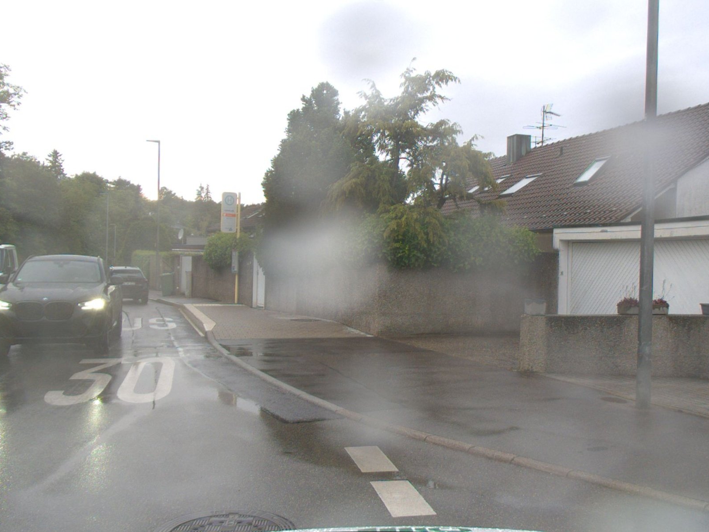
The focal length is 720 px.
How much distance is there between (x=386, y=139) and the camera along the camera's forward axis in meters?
15.7

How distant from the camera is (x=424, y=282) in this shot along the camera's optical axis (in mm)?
15463

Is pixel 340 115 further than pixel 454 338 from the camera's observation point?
Yes

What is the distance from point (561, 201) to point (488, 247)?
6.41 metres

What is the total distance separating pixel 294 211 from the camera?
58.2 ft

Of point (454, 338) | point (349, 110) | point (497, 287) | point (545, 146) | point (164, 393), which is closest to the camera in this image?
point (164, 393)

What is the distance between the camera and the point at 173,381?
31.7 ft

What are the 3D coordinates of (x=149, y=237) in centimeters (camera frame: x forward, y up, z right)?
(5092, 193, -1446)

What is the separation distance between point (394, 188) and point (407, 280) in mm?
2101

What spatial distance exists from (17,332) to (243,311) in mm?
9267

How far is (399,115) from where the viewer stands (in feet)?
52.1

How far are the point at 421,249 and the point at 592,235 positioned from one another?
12.4 ft

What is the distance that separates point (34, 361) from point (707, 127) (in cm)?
1746

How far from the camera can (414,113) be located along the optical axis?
631 inches

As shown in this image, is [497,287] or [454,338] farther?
[497,287]

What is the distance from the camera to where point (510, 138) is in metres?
31.2

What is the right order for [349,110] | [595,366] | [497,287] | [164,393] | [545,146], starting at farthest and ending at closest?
[545,146] → [349,110] → [497,287] → [595,366] → [164,393]

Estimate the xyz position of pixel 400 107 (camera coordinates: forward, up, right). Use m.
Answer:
(15.85, 3.35, 1.02)

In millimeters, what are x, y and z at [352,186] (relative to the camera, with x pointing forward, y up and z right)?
(15312, 1610, -54)

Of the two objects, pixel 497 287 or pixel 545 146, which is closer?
pixel 497 287

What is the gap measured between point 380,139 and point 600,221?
5784mm

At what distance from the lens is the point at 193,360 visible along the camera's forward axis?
1156cm

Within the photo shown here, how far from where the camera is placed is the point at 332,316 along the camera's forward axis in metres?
17.6
